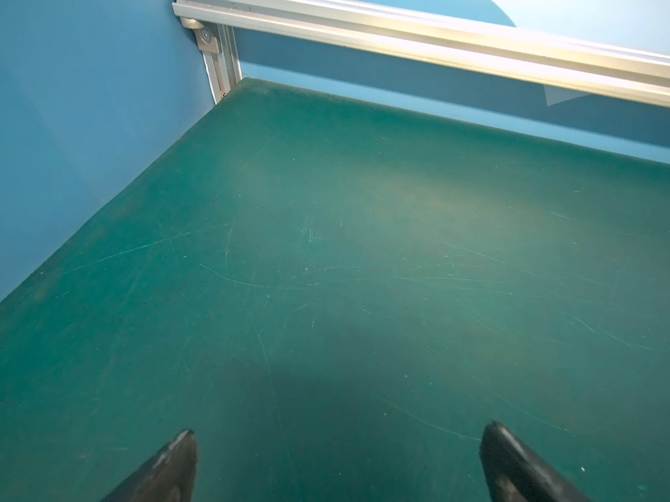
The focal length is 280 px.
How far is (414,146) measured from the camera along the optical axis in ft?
1.049

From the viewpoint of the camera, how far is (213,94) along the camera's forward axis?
0.374m

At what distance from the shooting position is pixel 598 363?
0.175 metres

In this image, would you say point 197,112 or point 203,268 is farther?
point 197,112

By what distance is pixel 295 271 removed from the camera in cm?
20.6

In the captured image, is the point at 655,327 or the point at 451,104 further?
the point at 451,104

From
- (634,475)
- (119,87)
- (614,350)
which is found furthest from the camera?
(119,87)

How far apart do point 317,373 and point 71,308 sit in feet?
0.535

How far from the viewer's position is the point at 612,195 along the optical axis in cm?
29.0

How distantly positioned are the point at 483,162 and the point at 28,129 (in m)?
0.396

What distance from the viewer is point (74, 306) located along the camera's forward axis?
0.180 metres

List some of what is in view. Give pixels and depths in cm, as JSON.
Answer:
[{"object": "metal frame rail", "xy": [463, 47], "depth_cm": 28.6}, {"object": "blue wall", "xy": [51, 130], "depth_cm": 23.0}]

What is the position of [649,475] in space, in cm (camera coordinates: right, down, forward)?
(16.9, 11.2, 13.9)

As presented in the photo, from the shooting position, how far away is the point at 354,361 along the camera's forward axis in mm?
168

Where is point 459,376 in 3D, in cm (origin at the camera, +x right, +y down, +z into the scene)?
(7.6, 7.2, 16.5)

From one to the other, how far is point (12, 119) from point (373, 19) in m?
0.298

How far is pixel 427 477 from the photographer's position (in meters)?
0.133

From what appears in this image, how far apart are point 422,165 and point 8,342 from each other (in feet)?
1.122
